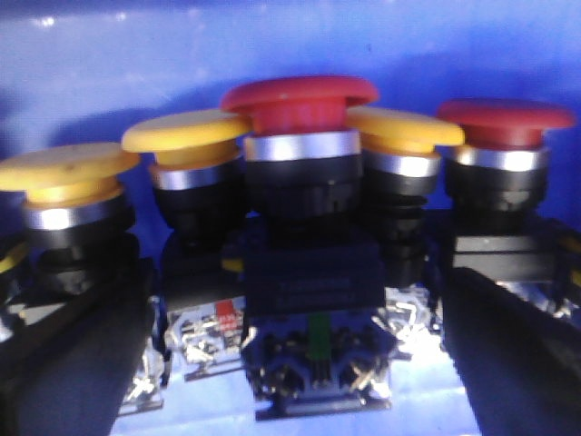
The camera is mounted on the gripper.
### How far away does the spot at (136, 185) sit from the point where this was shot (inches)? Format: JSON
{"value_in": 6.1}

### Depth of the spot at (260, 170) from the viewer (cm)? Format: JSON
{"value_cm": 9.9}

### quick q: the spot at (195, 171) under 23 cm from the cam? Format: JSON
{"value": true}

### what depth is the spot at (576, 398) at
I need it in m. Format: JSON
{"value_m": 0.067}

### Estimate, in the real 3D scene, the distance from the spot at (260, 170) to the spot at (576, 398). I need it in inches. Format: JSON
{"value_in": 2.7}

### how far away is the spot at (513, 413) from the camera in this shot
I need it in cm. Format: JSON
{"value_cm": 8.6}

